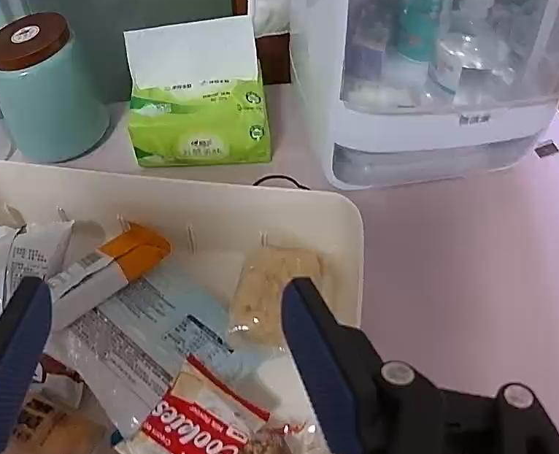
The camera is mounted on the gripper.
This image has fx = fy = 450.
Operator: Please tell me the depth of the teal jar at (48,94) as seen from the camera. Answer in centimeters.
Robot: 35.8 cm.
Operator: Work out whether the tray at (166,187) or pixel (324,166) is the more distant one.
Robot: Pixel (324,166).
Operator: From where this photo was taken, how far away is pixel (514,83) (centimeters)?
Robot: 32.4 cm.
